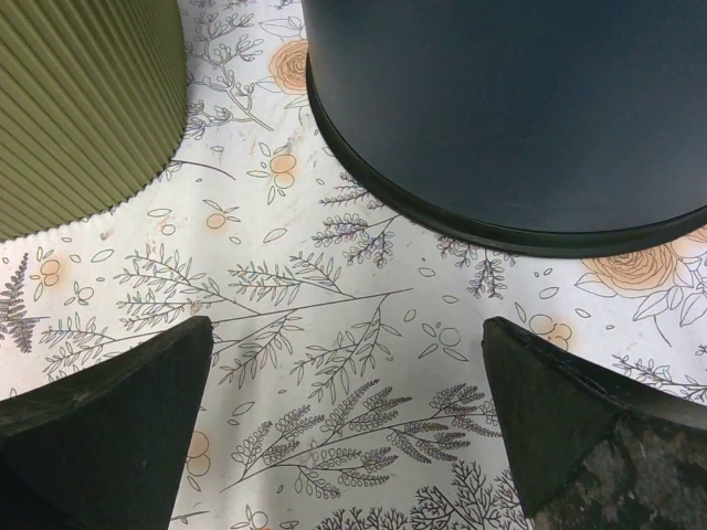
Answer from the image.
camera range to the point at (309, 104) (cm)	24.5
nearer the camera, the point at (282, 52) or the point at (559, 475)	point at (559, 475)
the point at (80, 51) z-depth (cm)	16.8
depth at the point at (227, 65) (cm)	26.2
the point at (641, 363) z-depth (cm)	18.0
